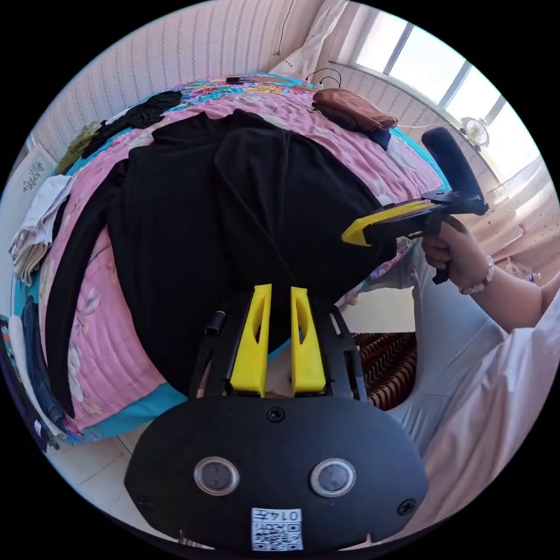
Prompt: Distance from camera: which is greater, the surface at (197, 280) or the surface at (406, 189)?
A: the surface at (197, 280)
B: the surface at (406, 189)
Response: B: the surface at (406, 189)

Prompt: Find which of the surface at (372, 343) and the surface at (365, 182) lies farther from the camera.
A: the surface at (372, 343)
B: the surface at (365, 182)
Response: A: the surface at (372, 343)

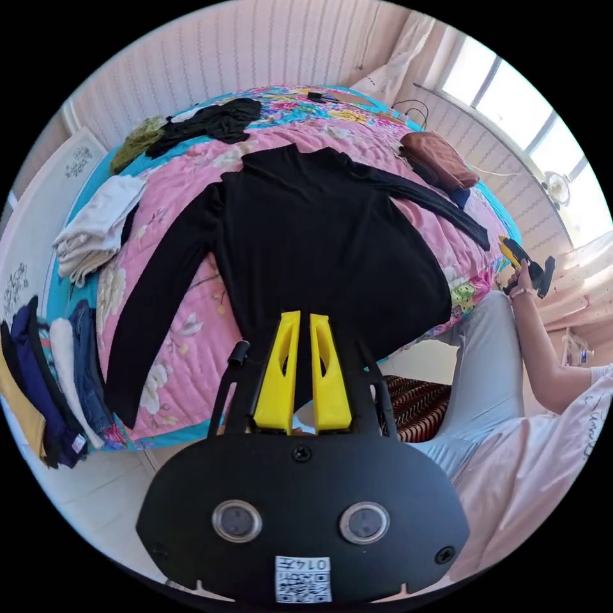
Prompt: Find which of the surface at (189, 270) and the surface at (453, 336) lies farther from the camera.
A: the surface at (453, 336)
B: the surface at (189, 270)
Response: A: the surface at (453, 336)

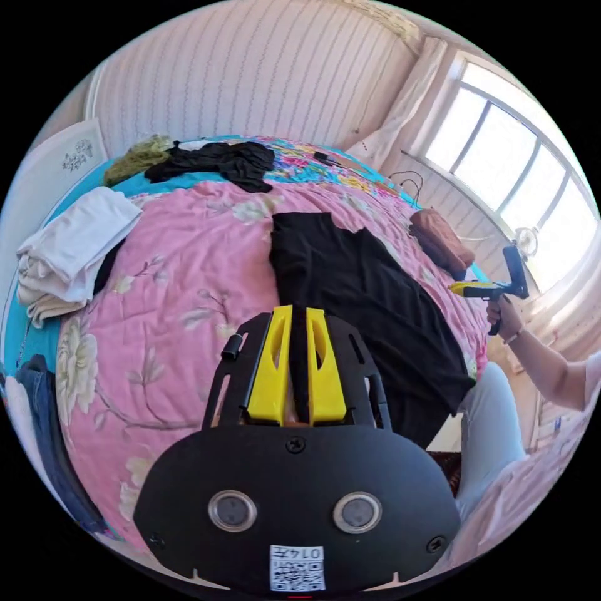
Prompt: Find which of the surface at (411, 265) and the surface at (253, 213) lies farther from the camera.
A: the surface at (253, 213)
B: the surface at (411, 265)
Response: B: the surface at (411, 265)

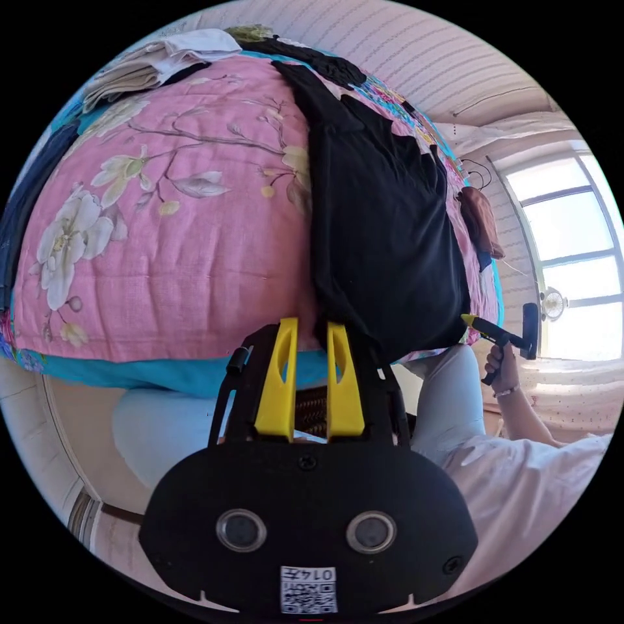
Prompt: Find which of the surface at (363, 313) and the surface at (304, 337) lies farther from the camera.
A: the surface at (304, 337)
B: the surface at (363, 313)
Response: B: the surface at (363, 313)

